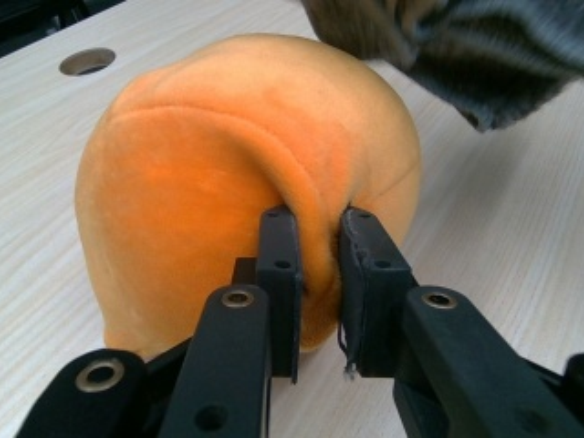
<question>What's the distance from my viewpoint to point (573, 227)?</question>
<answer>Roughly 20.8 centimeters.</answer>
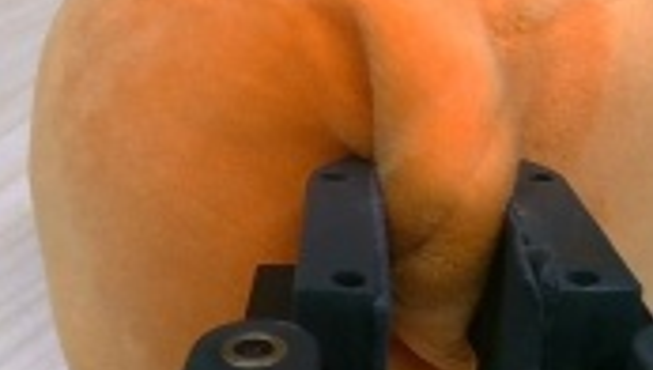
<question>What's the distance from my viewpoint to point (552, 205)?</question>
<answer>Roughly 9.1 centimeters.</answer>
